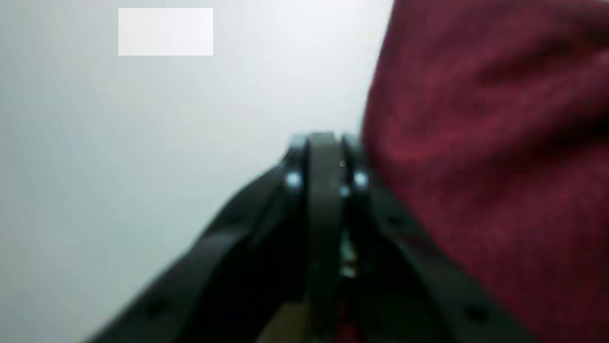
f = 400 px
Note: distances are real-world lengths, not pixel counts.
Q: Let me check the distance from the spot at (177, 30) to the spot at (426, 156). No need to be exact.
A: Approximately 86 millimetres
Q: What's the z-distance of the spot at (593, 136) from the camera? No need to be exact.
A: Approximately 120 millimetres
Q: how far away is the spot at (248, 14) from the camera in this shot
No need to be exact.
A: Approximately 128 millimetres
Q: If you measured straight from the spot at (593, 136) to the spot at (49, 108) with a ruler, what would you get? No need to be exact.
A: Approximately 167 millimetres
